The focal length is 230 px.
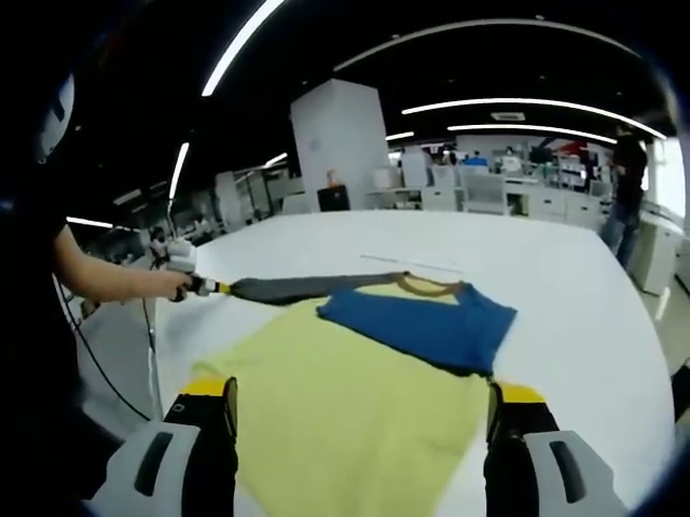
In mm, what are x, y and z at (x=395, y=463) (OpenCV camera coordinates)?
(32, 160, 148)

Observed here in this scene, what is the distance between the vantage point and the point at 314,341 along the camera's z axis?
1.062 ft

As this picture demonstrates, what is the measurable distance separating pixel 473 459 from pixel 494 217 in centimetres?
93.4

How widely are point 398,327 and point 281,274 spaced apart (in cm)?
39.8

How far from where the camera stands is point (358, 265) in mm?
569

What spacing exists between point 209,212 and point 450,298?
588.7 cm

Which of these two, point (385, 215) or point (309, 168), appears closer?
point (385, 215)

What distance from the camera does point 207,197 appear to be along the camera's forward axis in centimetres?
447.2

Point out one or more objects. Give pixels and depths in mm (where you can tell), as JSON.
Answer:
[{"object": "person standing", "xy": [628, 172]}, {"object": "fat white square column", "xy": [343, 145], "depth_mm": 2746}]

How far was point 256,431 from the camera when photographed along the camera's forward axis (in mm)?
191

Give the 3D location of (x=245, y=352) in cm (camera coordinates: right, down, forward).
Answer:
(-17.8, 11.7, 31.7)

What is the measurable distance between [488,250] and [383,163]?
3286 millimetres

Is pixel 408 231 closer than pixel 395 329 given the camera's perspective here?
No

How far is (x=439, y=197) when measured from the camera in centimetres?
223.0

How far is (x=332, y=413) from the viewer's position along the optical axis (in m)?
0.211

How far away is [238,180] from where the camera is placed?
4904mm

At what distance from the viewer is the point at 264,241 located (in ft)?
3.477

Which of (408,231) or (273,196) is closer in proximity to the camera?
(408,231)
